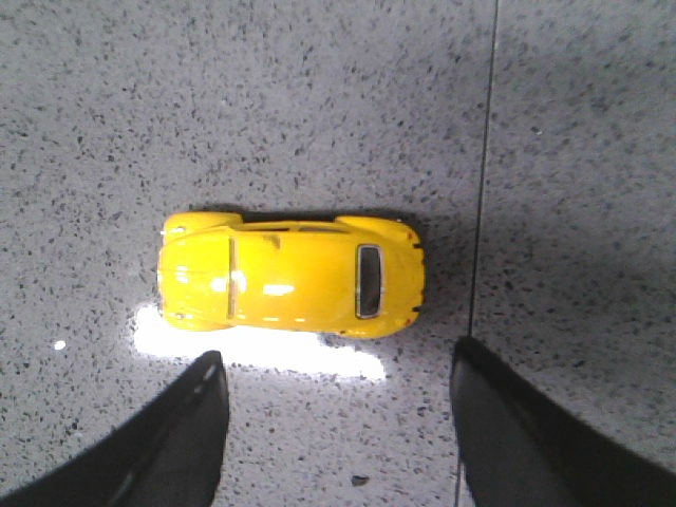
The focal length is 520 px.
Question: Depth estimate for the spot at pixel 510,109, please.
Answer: 21.1 centimetres.

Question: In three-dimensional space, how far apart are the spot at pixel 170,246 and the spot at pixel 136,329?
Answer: 5.0 centimetres.

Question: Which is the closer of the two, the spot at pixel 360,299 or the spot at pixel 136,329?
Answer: The spot at pixel 360,299.

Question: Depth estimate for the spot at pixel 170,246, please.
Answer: 20.3 centimetres.

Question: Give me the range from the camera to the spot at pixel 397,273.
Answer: 19.2 centimetres.

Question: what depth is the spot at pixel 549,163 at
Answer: 20.9 centimetres.

